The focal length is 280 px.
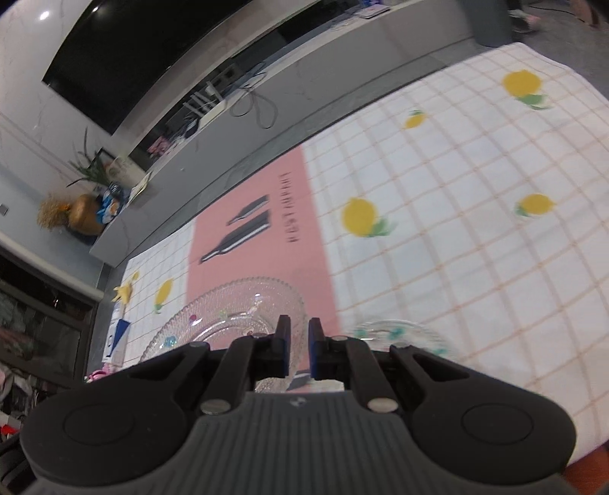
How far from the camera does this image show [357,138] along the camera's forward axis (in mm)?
422

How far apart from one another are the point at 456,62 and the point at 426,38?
0.705 feet

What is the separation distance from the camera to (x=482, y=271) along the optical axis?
0.23 m

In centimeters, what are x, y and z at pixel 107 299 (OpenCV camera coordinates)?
(-158.8, 35.3, 195.7)

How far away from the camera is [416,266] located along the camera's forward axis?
276mm

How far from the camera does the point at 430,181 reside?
1.020ft

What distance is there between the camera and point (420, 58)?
1085 millimetres

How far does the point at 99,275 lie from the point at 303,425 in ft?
9.02

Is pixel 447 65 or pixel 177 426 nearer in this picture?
pixel 177 426

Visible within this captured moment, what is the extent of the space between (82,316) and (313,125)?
2.55m

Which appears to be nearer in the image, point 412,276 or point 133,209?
point 412,276

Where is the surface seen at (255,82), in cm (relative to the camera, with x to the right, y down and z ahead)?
(-22.7, -88.3, 124.0)

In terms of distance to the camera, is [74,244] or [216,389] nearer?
[216,389]

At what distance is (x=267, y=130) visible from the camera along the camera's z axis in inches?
54.05

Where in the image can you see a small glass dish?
(400, 335)

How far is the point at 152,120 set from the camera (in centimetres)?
144.6

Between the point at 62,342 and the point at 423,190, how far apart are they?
2754 mm

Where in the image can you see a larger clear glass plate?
[228, 316]

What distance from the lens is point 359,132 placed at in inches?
16.80
